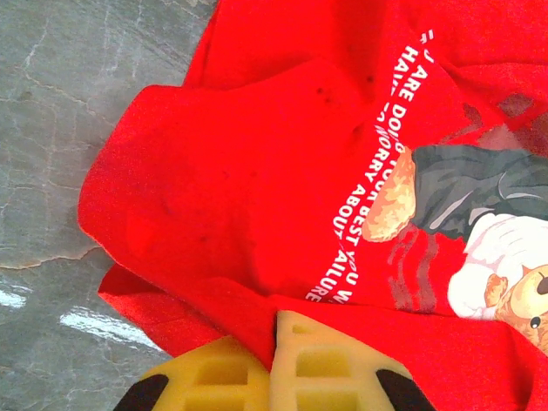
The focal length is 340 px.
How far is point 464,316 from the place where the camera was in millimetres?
253

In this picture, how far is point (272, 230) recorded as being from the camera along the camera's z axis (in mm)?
167

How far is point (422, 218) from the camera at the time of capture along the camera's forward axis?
22.3 centimetres

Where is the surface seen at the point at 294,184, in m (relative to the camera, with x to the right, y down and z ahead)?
(0.010, -0.011, 0.171)

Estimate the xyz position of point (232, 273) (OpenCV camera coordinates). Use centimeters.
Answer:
(-1.9, 3.2, 15.9)

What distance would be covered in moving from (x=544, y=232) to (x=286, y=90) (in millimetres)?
237

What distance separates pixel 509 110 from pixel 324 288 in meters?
0.166

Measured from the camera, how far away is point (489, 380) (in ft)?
0.798

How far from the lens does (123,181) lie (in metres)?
0.143

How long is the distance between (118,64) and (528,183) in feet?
0.906

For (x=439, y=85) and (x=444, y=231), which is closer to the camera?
(x=439, y=85)

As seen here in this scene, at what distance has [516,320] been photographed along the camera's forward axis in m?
0.273

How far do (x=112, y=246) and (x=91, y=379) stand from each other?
0.071m

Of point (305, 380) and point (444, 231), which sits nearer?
point (305, 380)

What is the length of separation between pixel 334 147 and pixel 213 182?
0.066m

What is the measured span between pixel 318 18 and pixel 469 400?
263mm

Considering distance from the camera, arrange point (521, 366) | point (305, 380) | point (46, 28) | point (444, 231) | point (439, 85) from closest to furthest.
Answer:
point (305, 380) < point (46, 28) < point (439, 85) < point (444, 231) < point (521, 366)

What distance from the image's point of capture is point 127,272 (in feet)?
0.476

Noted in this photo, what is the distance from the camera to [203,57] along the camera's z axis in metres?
0.159

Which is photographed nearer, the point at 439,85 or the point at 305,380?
the point at 305,380

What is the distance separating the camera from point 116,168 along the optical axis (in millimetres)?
142

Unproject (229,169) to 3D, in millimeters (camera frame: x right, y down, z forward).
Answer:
(-20, -16, 153)

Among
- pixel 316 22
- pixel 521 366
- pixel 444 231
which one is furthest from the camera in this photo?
pixel 521 366
